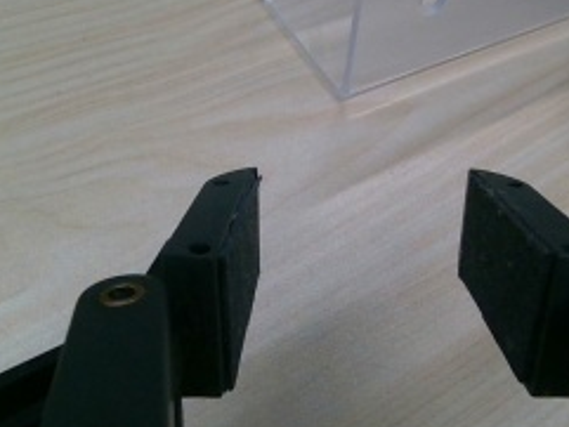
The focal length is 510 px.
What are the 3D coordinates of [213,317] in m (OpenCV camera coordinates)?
(-0.011, 0.016, 0.079)

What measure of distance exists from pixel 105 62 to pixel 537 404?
0.560ft

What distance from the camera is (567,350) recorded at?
0.077 meters

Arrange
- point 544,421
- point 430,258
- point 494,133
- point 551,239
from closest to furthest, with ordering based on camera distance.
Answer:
point 551,239 → point 544,421 → point 430,258 → point 494,133

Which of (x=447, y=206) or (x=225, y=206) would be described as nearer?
(x=225, y=206)

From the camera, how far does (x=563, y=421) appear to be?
120 millimetres

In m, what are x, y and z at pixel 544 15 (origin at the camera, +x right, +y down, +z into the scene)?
(0.102, -0.078, 0.193)

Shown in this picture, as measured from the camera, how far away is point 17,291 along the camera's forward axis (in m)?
0.137

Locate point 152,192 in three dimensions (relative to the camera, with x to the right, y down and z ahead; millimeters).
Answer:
(-38, -6, 154)

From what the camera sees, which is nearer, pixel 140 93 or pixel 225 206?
pixel 225 206

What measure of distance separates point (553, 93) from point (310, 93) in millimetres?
91

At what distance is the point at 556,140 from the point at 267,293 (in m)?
0.113

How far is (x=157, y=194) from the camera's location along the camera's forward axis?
0.505 ft

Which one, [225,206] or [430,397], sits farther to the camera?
[430,397]

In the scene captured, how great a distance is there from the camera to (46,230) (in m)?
0.147

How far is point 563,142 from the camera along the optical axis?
169 millimetres

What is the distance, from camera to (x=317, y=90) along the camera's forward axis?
0.584ft

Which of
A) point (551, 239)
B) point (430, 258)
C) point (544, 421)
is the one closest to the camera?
point (551, 239)

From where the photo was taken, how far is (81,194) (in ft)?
0.503

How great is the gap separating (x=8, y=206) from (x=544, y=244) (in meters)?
0.139

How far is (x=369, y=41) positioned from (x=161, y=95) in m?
0.071

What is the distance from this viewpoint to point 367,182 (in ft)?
0.519

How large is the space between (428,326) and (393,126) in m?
0.070
